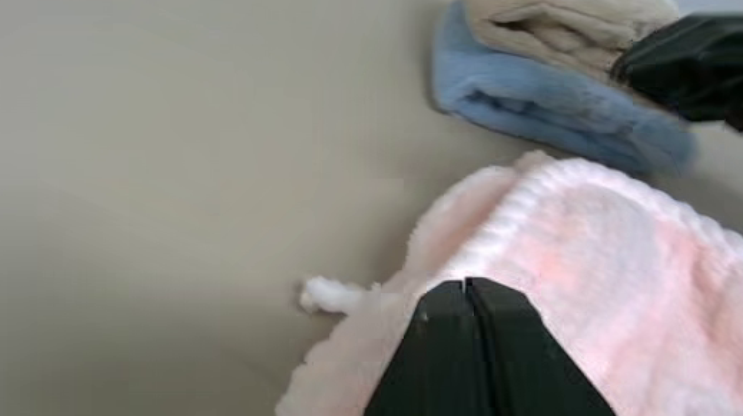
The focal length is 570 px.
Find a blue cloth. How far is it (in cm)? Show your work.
Pixel: (547, 109)
Edges: (432, 46), (662, 171)
Apparent span = sqrt((662 - 432)^2 + (171 - 46)^2) = 262 px
Real span ≈ 15.0 cm
Distance = focal length * real span / apparent span = 570 * 15.0 / 262 = 32.6 cm
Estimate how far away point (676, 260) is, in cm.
16.9
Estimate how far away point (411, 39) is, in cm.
36.3
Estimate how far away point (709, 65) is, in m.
0.16
